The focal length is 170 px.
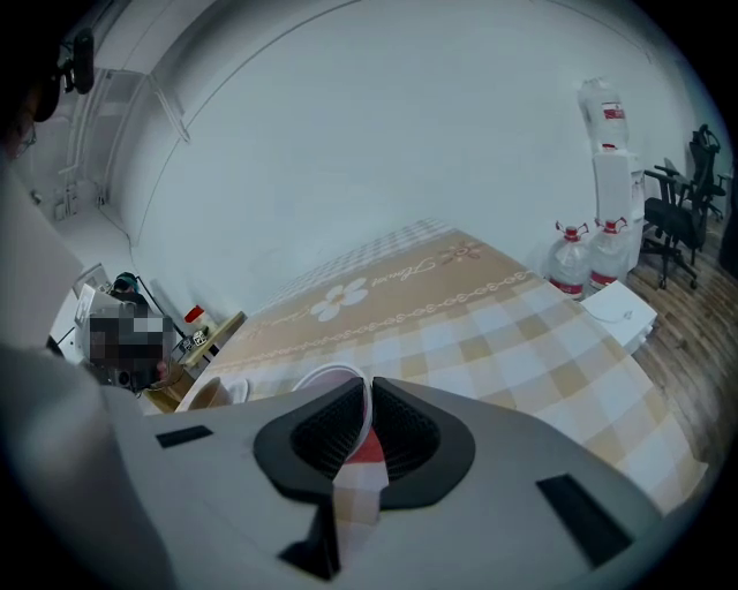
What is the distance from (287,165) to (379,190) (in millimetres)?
518

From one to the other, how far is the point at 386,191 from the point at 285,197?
1.830 ft

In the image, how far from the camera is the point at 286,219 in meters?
0.91

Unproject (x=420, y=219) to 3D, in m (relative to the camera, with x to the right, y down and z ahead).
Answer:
(0.281, -0.383, 0.844)

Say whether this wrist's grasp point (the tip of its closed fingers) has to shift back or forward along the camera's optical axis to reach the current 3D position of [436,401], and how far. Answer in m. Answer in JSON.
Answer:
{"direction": "back", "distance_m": 0.035}

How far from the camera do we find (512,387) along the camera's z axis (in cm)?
12.2

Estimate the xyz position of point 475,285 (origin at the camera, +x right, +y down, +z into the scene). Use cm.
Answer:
(18.1, -1.3, 26.0)

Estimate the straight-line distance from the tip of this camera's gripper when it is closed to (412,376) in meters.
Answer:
0.11

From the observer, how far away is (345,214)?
2.867 feet

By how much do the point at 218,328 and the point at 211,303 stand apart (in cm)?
34.8

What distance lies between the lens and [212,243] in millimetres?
1032

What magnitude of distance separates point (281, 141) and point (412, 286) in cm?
102.0

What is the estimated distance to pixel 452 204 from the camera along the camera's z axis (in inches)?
30.97

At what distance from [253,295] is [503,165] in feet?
6.04

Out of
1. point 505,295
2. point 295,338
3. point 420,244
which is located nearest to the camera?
point 505,295

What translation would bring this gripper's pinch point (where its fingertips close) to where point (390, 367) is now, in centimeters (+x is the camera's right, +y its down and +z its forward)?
(3.8, 4.2, 10.6)

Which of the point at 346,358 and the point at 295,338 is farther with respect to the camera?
the point at 295,338

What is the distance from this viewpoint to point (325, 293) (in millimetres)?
543

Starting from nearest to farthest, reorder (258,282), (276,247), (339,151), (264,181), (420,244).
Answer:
(420,244)
(339,151)
(264,181)
(276,247)
(258,282)

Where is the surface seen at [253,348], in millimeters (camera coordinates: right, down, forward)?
(-341, 168, 456)

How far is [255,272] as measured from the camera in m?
1.12

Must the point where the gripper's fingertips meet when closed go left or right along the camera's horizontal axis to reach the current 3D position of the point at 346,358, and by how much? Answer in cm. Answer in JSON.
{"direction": "left", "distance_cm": 2.4}

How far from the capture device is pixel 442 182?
2.432 feet

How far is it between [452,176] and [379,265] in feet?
2.16

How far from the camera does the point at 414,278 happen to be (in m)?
0.37

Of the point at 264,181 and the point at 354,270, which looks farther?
the point at 264,181

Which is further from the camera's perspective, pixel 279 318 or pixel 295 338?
pixel 279 318
